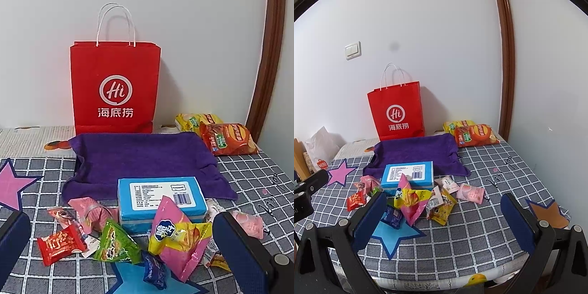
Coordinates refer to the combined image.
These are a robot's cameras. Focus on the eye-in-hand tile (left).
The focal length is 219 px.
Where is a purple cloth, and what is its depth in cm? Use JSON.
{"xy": [144, 161], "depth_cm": 55.2}
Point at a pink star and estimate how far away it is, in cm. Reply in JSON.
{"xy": [1, 190], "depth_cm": 43.9}
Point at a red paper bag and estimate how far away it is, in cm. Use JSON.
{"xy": [115, 90], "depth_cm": 55.2}
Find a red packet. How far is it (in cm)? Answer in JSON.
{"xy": [61, 244], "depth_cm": 32.6}
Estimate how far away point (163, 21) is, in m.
0.57
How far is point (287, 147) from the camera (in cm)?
63.8
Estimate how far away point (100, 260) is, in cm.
32.5
